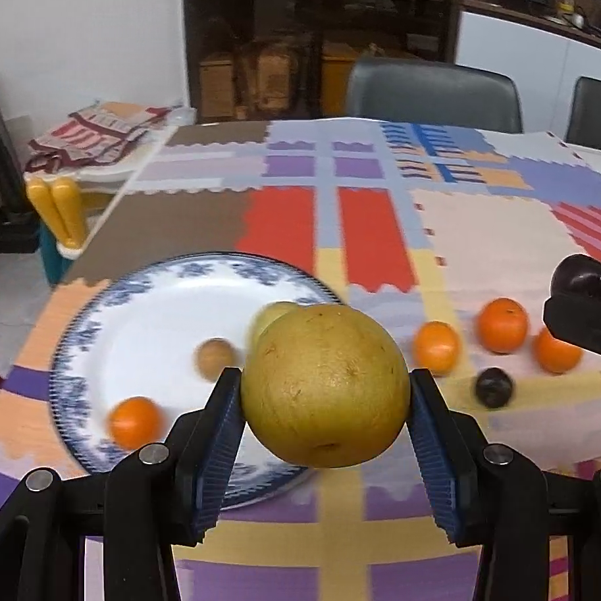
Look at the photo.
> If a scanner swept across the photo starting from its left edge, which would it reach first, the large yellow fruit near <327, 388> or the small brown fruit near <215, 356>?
the small brown fruit
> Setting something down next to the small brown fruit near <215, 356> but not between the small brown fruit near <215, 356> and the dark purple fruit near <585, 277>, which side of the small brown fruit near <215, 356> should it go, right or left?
left
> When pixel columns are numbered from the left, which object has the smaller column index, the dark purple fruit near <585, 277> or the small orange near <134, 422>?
the small orange
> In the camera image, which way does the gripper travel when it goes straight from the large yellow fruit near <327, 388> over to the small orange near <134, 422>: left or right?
left
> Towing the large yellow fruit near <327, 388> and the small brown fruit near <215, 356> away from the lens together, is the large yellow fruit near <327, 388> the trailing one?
yes
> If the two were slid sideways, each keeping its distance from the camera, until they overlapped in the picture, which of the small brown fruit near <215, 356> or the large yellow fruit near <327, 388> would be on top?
the large yellow fruit
